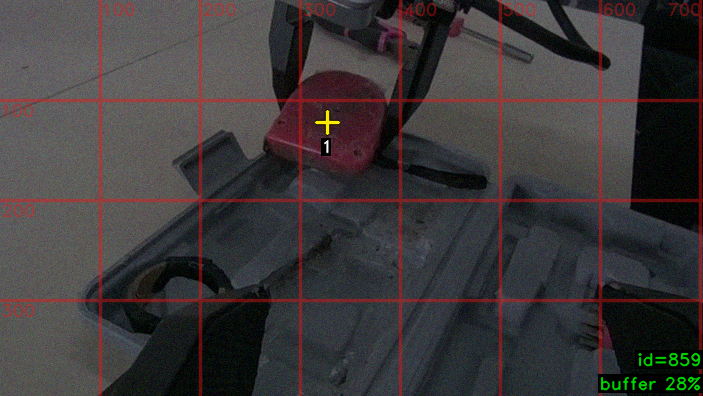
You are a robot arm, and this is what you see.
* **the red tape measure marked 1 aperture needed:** 55 mm.
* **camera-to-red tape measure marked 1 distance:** 264 mm.
